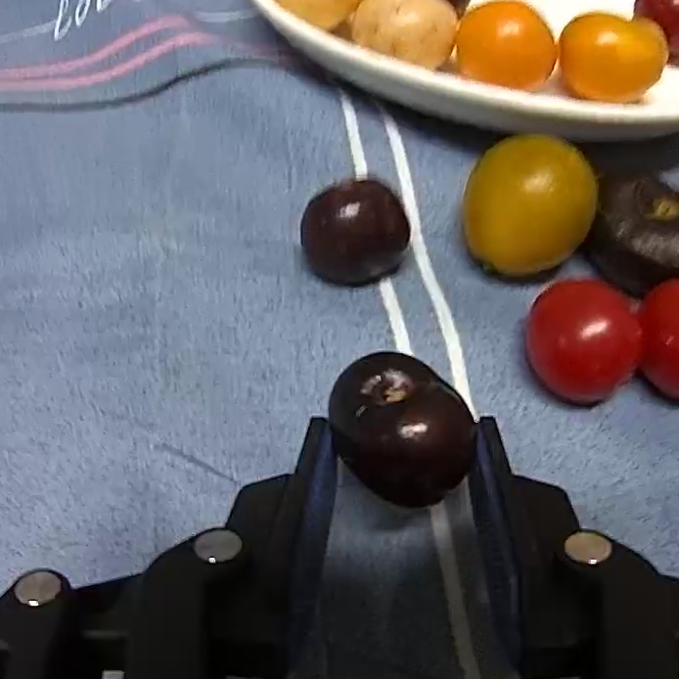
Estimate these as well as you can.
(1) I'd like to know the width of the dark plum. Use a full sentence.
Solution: The dark plum is approximately 3.1 cm in width.
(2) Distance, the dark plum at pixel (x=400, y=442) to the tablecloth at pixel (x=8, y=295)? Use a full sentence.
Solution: The distance from the dark plum to the tablecloth is 13.6 cm.
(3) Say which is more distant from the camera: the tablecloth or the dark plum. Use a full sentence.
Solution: From the camera's viewpoint, the farther of the tablecloth and the dark plum is the tablecloth.
